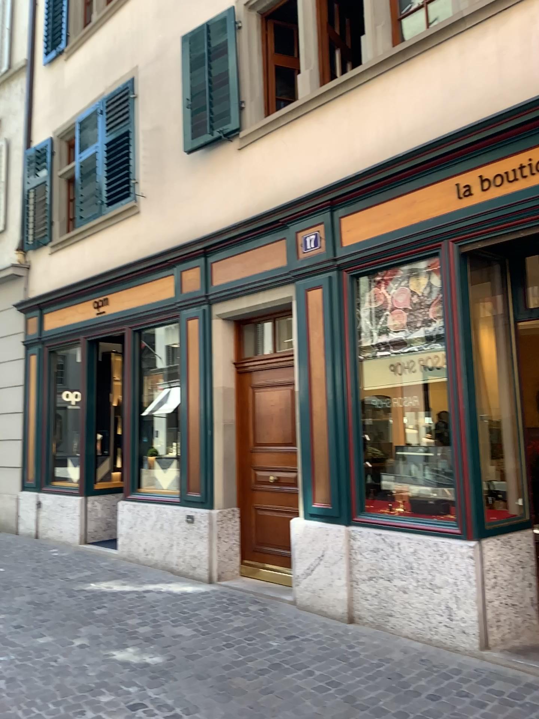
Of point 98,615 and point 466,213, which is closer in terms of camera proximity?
point 466,213

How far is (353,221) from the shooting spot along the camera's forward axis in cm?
488

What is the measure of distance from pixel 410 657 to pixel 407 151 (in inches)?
140

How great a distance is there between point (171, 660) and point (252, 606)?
115 cm

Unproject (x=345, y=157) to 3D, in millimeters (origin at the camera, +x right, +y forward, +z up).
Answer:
(616, 4945, 1650)

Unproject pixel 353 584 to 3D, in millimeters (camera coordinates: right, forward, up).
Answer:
(647, 4664, -1763)

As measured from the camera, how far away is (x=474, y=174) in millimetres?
4156

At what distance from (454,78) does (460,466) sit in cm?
276

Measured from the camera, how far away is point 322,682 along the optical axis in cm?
363

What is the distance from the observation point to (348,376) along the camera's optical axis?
4949 millimetres

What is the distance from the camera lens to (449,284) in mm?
4281

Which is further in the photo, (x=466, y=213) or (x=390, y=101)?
(x=390, y=101)

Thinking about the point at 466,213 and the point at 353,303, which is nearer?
the point at 466,213

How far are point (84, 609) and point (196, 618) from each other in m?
0.96

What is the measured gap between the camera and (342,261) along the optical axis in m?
4.97

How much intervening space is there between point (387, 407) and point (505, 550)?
4.48 feet

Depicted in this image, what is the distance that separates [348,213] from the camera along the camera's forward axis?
4914mm

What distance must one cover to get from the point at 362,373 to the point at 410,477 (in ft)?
3.02

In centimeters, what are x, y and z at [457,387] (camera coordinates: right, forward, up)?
(131, 421, -21)

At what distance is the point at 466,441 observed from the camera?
13.7ft

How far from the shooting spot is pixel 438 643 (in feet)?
13.4
